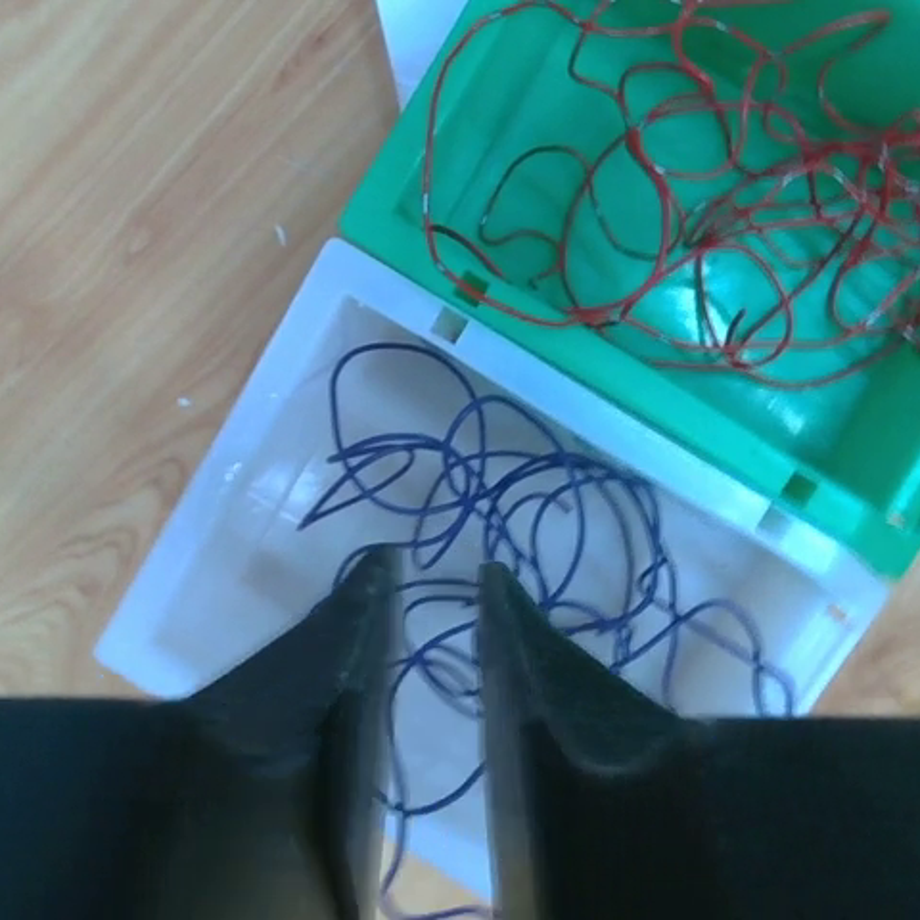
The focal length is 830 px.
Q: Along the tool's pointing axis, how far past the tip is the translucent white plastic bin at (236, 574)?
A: ~36 mm.
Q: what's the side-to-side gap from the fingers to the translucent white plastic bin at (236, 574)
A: Left by 53 mm.
